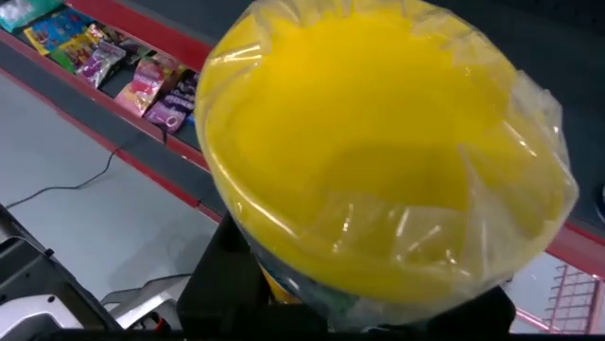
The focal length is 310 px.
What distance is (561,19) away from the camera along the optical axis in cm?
42.8

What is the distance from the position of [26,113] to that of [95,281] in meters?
0.920

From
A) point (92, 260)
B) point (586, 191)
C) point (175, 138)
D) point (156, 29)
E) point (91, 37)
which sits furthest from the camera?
point (92, 260)

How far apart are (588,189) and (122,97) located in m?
1.019

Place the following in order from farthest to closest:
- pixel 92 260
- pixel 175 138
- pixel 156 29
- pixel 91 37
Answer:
pixel 92 260 → pixel 91 37 → pixel 175 138 → pixel 156 29

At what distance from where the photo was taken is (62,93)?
4.599ft

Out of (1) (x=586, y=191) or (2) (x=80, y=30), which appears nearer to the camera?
(1) (x=586, y=191)

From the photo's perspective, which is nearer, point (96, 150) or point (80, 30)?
point (80, 30)

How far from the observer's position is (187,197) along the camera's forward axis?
3.907ft

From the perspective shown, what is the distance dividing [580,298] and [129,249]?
1.318 meters

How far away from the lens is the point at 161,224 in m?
1.239

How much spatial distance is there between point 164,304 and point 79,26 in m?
0.931

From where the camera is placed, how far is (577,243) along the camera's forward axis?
30.1 cm

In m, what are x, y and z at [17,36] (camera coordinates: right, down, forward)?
(-0.929, -0.441, 1.018)

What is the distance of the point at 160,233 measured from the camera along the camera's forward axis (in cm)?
122.6

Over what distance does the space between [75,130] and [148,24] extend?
1305 millimetres

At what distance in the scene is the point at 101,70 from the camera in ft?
3.034

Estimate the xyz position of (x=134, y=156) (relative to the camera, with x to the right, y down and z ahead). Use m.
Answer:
(-0.679, -0.062, 1.258)

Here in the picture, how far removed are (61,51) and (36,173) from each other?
0.686m

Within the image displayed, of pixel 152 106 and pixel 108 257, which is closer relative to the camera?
pixel 152 106

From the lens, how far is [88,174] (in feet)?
4.396

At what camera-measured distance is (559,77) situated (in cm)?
38.7

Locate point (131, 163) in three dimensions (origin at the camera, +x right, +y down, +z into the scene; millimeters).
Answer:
(-700, -36, 1275)
